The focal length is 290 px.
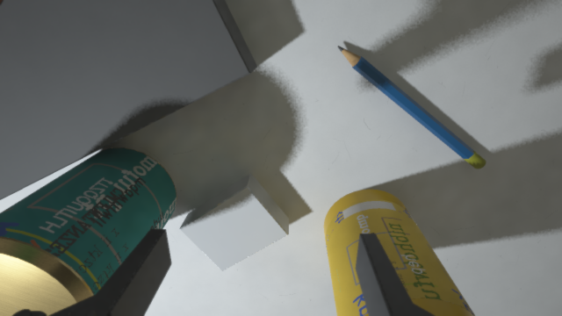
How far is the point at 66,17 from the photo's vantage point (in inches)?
6.00

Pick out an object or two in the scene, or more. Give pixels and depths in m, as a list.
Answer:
- pencil [413,109]: 0.191 m
- can [80,229]: 0.141 m
- box [236,223]: 0.216 m

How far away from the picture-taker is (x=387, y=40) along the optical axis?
0.183m

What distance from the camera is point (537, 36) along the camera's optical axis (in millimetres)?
179

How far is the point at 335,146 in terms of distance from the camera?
0.212 m

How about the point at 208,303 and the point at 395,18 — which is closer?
the point at 395,18

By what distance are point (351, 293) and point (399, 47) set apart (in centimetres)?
14.9

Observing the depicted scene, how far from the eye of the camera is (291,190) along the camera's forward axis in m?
0.228

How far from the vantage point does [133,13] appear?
0.151 meters

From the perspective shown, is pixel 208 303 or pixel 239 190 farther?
pixel 208 303

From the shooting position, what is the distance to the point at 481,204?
22.7 cm

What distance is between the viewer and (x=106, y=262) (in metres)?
0.144

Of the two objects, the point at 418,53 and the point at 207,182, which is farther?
the point at 207,182

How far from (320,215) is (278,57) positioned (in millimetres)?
126

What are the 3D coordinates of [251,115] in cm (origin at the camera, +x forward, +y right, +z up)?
(20.5, -2.1, 3.0)

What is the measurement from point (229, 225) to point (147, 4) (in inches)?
5.83

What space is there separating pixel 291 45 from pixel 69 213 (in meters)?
0.155

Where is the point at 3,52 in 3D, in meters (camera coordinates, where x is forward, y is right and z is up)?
(0.161, -0.153, 0.058)
